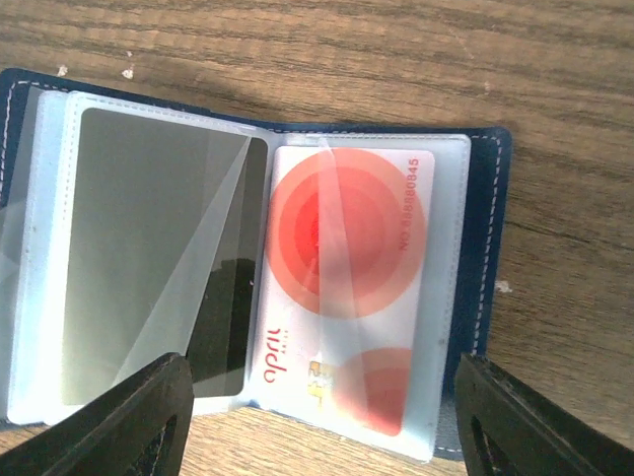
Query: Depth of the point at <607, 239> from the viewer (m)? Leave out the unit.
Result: 0.118
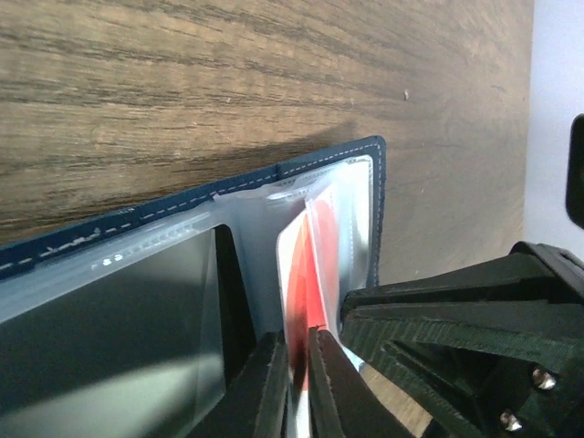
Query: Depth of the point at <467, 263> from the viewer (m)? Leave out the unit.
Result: 0.309
